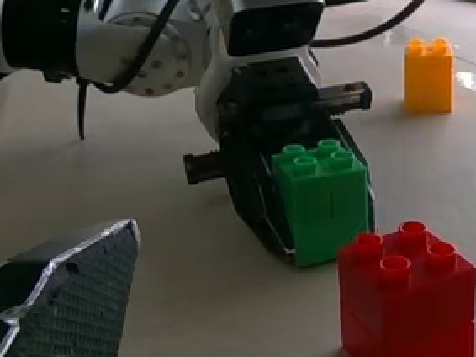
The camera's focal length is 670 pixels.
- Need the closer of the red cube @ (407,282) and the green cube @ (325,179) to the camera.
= red cube
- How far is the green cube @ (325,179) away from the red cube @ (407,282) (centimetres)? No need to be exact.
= 8
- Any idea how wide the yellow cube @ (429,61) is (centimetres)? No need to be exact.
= 3
